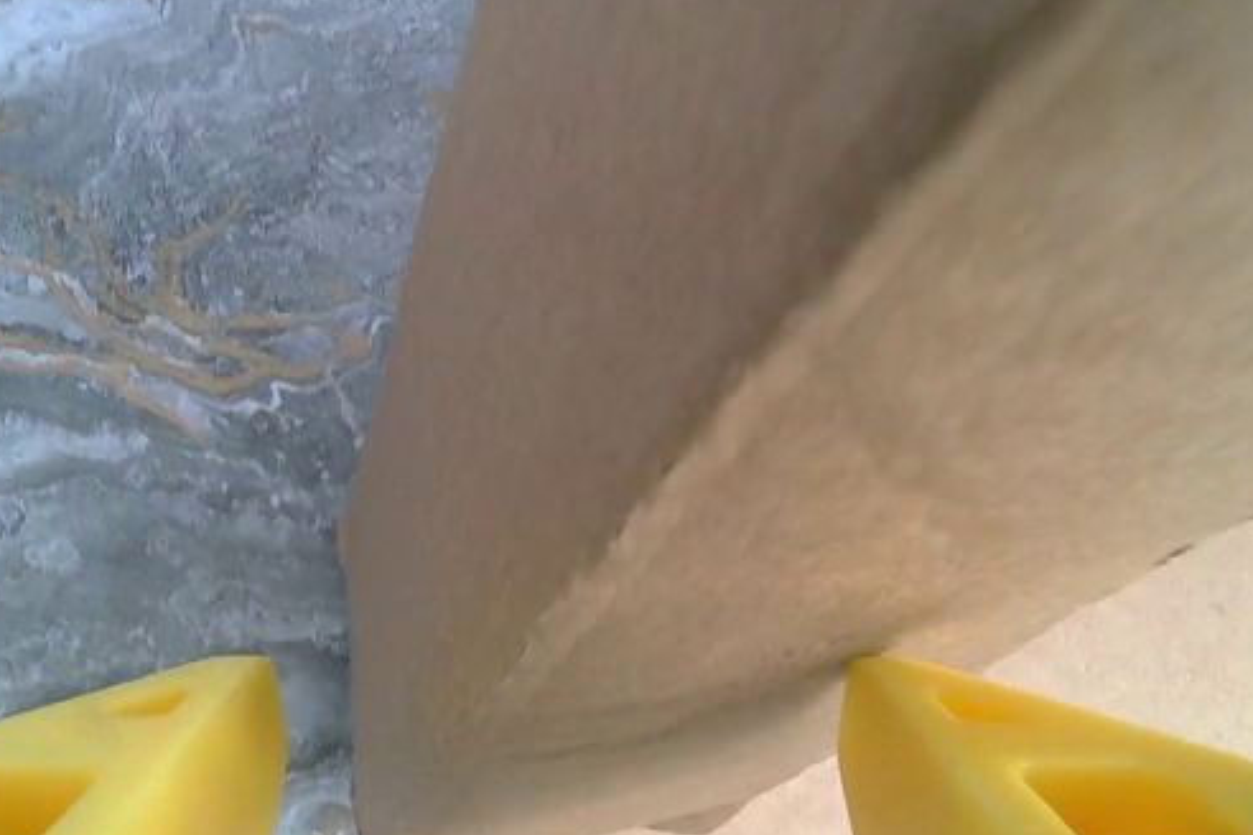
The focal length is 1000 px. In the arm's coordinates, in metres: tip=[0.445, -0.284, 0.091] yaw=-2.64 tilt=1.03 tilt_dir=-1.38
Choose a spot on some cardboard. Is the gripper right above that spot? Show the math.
Cardboard: pixel (1210, 655)
Going straight down, the gripper lands at: (341, 779)
Offset right in the image ≈ 0.225 m
Offset up in the image ≈ 0.038 m
Image right, in the arm's axes = (cos(yaw), sin(yaw)) = (cos(-2.64), sin(-2.64)) = (-0.877, -0.481)
Image up, in the arm's axes = (-sin(yaw), cos(yaw)) = (0.481, -0.877)
Move = offset right * image right + offset up * image up = 0.225 * (-0.877, -0.481) + 0.038 * (0.481, -0.877) = (-0.179, -0.142) m
Goal = tip + move = (0.445, -0.284) + (-0.179, -0.142) = (0.266, -0.426) m
Distance to move = sqrt((-0.179)^2 + (-0.142)^2) = 0.228 m
Lined up (within 0.02 m)? 0.228 >= 0.02, so no
